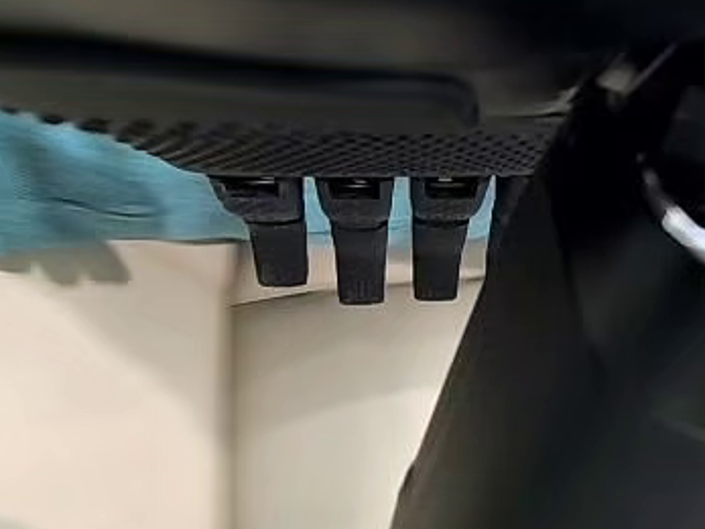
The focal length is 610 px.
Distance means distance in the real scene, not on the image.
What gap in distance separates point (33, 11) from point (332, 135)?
0.114 ft

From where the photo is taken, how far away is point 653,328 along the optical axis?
5.8cm

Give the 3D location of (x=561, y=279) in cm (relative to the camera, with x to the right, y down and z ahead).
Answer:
(2.3, 0.2, 6.6)

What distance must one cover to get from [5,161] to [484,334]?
0.25 metres

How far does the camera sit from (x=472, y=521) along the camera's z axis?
8.2cm

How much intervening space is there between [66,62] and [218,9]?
0.69 inches

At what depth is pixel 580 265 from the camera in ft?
0.21

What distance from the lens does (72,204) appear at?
295mm

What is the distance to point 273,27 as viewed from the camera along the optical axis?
56 mm

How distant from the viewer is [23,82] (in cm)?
6.5

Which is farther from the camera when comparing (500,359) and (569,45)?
(500,359)

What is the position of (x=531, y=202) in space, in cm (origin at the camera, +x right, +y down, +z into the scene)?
(2.1, -0.7, 7.1)

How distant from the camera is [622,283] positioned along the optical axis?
2.35 inches

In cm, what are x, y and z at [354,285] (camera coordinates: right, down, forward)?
(0.1, 0.6, 17.0)

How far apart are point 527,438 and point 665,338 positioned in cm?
2.2

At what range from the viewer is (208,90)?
0.07 m

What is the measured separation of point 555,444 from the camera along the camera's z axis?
6.9 centimetres
